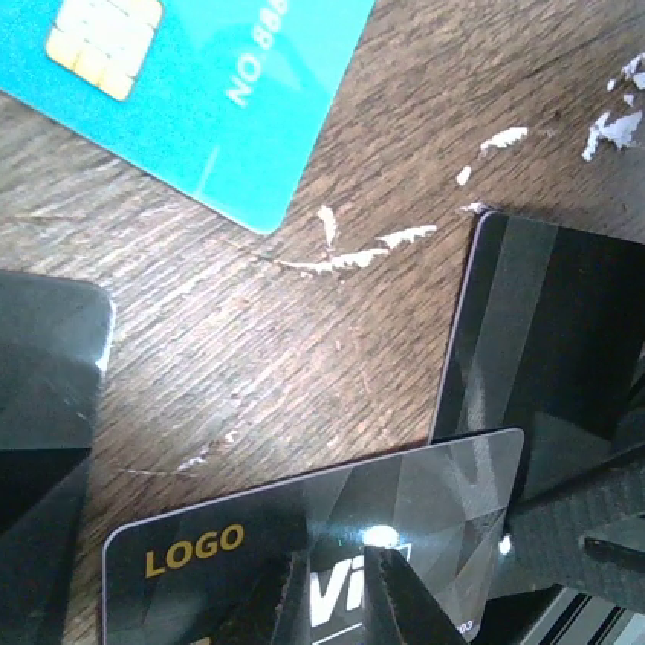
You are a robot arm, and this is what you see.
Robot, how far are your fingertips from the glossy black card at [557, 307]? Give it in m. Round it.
approx. 0.07 m
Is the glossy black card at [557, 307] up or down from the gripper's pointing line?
up
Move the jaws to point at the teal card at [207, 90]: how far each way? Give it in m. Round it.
0.01 m to the left, 0.07 m up
